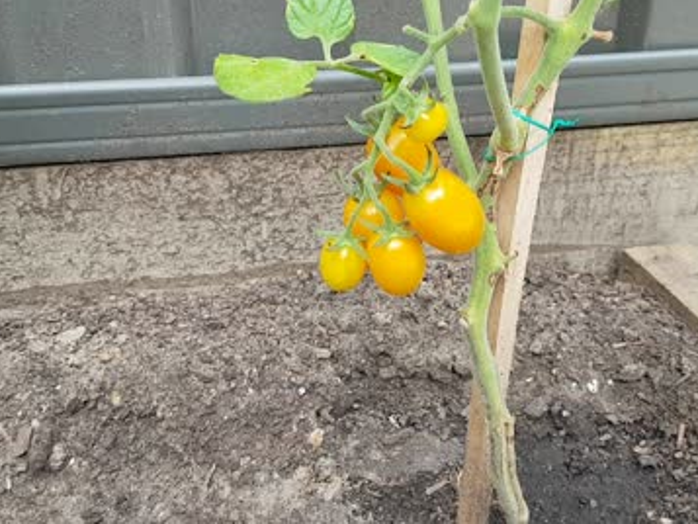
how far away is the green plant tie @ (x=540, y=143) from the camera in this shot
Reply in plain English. About 26.2 in.
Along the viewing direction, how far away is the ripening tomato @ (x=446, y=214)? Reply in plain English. Approximately 23.8 in.
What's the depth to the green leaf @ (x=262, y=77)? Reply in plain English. 23.9 in.
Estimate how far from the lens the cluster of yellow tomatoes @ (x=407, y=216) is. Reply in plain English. About 24.6 in.
